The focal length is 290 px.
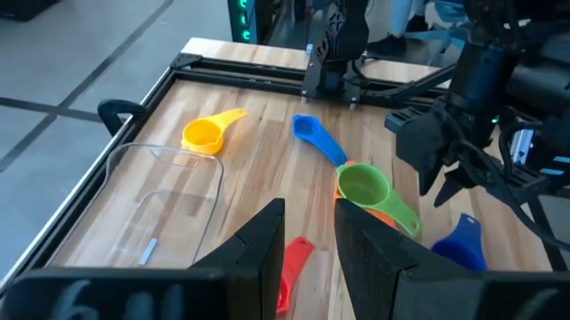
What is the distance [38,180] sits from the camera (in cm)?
154.1

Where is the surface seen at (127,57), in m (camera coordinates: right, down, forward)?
(-1.291, -0.856, 2.320)

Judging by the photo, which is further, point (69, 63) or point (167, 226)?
point (69, 63)

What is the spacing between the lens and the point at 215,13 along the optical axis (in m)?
2.820

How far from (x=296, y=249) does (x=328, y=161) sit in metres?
0.190

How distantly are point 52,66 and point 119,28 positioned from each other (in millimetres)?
683

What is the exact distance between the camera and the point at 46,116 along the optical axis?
1854mm

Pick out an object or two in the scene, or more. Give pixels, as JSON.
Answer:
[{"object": "orange cup", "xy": [384, 219]}]

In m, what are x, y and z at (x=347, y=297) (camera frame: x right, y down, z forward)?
(0.084, 0.186, 0.395)

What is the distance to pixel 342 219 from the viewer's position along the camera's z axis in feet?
0.310

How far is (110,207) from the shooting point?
1.551ft

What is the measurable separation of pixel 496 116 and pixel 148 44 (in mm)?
2760

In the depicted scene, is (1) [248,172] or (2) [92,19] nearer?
(1) [248,172]

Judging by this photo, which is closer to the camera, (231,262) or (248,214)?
(231,262)

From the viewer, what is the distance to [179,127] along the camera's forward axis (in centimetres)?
59.1

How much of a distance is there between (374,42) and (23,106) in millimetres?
2592

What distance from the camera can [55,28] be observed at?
257.2 cm

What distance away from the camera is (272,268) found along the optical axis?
0.071 metres
